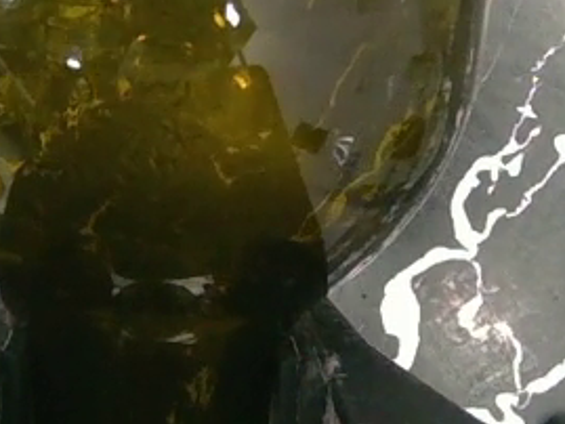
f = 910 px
**Based on this photo, what's the distance between the surface at (263, 171) and the surface at (103, 53)? A rough figure will do. Reply in plain English.**
I'd say 2cm.

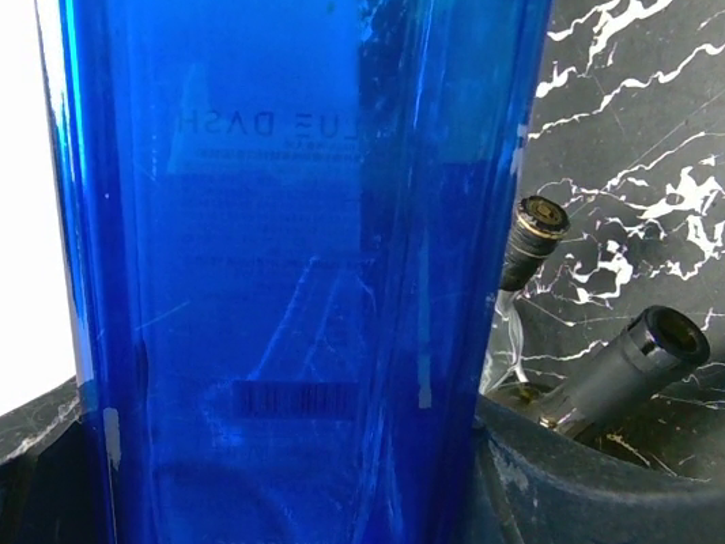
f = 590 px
**Based on this photo, what's the distance between the surface at (93, 208) and the surface at (675, 238)? A rough figure will do. Reply in plain English.**
I'd say 29cm.

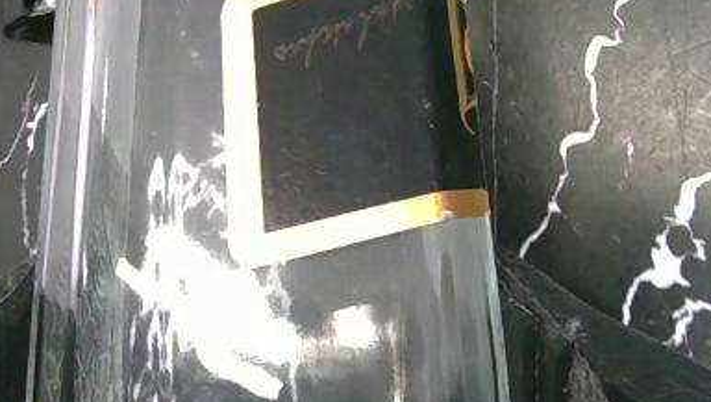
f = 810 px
**Based on this photo, what's the distance between the surface at (54, 288) and the surface at (24, 362)? A rough figure will do. Reply in plain English.**
I'd say 1cm.

